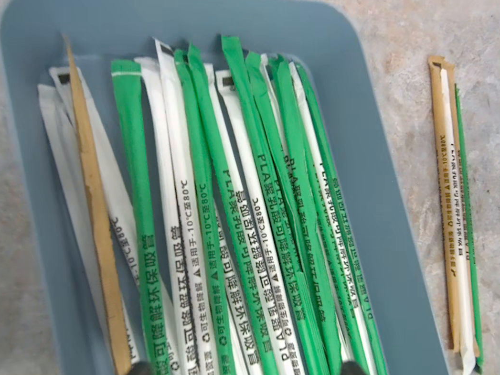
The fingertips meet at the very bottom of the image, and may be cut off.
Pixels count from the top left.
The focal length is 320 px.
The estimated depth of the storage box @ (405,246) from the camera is 18.6 cm.
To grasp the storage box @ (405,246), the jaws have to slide right.
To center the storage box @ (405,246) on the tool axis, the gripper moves 9.1 cm to the right and 2.3 cm down.
